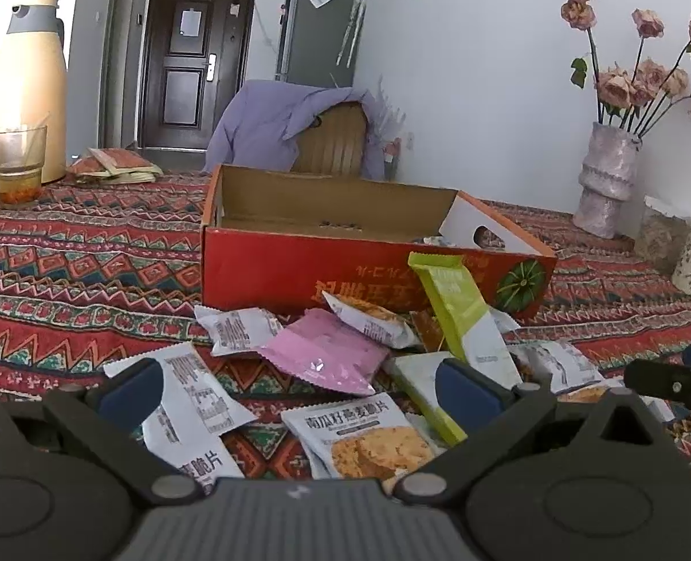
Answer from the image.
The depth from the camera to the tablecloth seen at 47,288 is 298 millimeters.
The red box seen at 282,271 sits 320 millimeters from the camera.
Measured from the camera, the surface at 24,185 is 431 millimeters away.
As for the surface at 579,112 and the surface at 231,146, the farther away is the surface at 231,146.
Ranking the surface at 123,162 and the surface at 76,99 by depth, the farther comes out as the surface at 76,99.
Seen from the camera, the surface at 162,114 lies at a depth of 4181 millimeters.
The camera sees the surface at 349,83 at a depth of 3005 millimeters.
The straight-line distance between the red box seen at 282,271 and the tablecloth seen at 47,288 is 204 millimeters.
